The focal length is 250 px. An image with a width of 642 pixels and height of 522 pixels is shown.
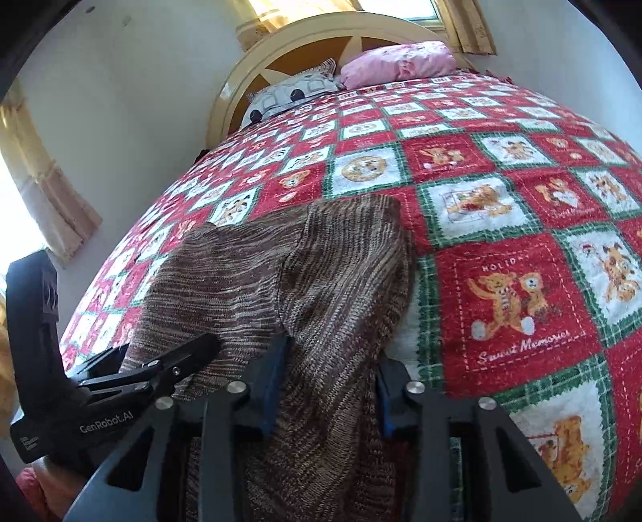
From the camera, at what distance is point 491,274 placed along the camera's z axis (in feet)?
0.374

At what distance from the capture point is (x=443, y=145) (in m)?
0.239

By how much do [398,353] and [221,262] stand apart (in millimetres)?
137

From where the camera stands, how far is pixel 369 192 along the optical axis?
21.9 centimetres

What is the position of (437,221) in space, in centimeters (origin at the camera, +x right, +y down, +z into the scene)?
(8.2, -3.9, 16.0)

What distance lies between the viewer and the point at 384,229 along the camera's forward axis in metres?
0.130

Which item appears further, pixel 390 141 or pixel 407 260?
pixel 390 141

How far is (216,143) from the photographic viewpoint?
1.522m

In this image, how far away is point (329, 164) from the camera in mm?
290

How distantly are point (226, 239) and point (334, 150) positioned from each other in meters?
0.234

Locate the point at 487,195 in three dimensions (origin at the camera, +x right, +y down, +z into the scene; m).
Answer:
(0.134, -0.066, 0.161)

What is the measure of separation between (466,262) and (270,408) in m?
0.126

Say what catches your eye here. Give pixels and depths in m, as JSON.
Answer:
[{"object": "bedspread", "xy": [521, 240], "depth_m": 0.120}]

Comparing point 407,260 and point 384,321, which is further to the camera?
point 407,260

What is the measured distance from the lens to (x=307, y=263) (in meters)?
0.135

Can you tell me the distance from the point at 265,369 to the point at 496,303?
113mm

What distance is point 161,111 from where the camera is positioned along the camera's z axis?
4.374 feet

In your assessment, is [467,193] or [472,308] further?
[467,193]
